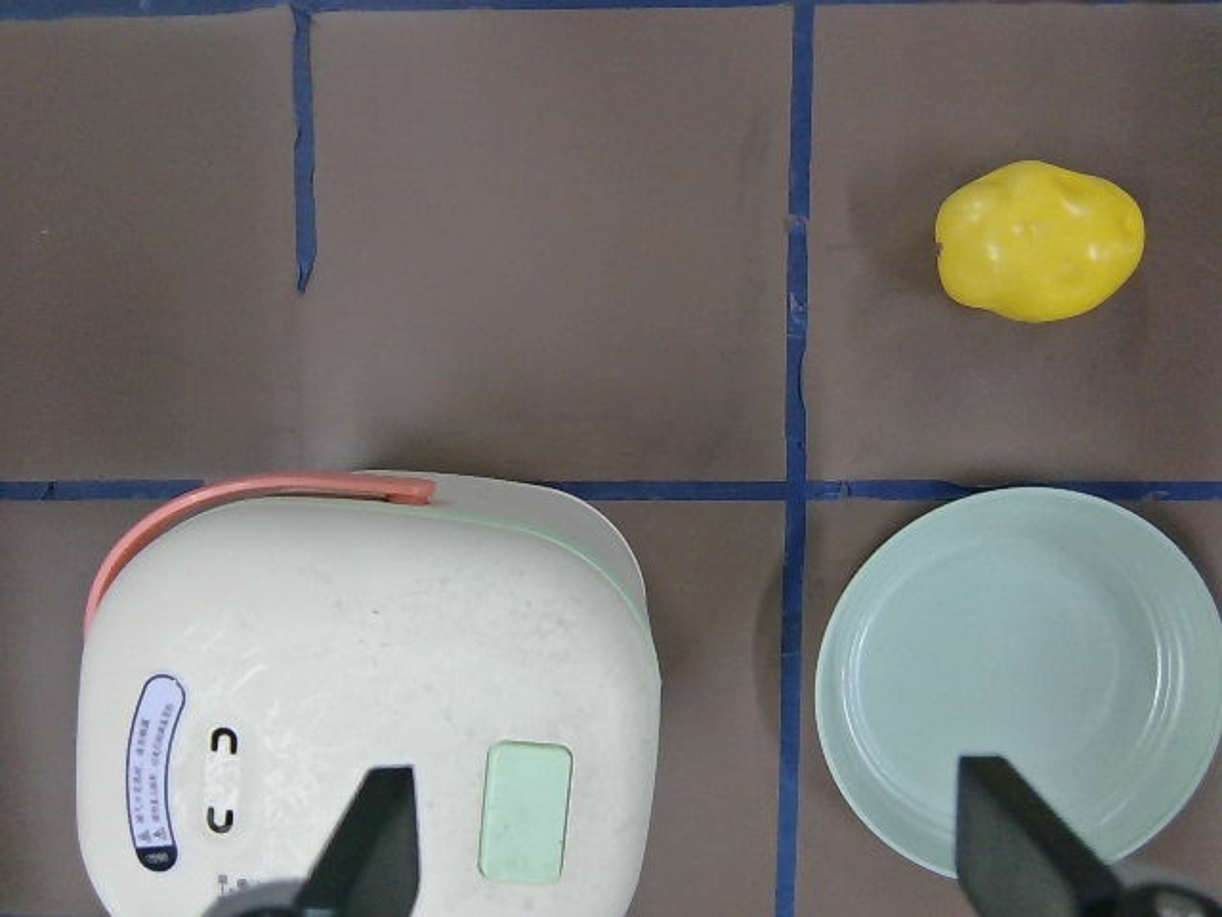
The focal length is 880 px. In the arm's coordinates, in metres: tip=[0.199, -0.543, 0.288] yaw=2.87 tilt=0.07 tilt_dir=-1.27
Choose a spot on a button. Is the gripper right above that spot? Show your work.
Button: at (527, 778)
Spot straight below the gripper: (662, 552)
Offset right in the image: about -0.043 m
Offset up in the image: about -0.042 m
Image right, in the arm's axes = (cos(yaw), sin(yaw)) = (cos(2.87), sin(2.87)) = (-0.963, 0.268)
Image up, in the arm's axes = (-sin(yaw), cos(yaw)) = (-0.268, -0.963)
Move = offset right * image right + offset up * image up = -0.043 * (-0.963, 0.268) + (-0.042) * (-0.268, -0.963) = (0.053, 0.029) m
Goal = tip + move = (0.199, -0.543) + (0.053, 0.029) = (0.252, -0.514) m
Length of the move = sqrt(0.053^2 + 0.029^2) = 0.060 m
Lined up (within 0.02 m)? 0.060 >= 0.02, so no
